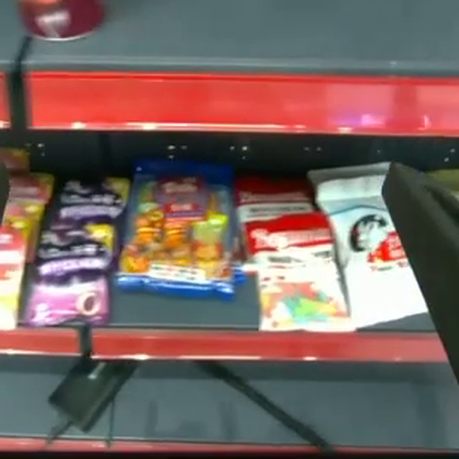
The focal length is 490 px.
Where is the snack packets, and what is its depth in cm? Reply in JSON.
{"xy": [178, 244], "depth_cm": 70.0}
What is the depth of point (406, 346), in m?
0.66
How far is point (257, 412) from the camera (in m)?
0.96
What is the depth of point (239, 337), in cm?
65.0
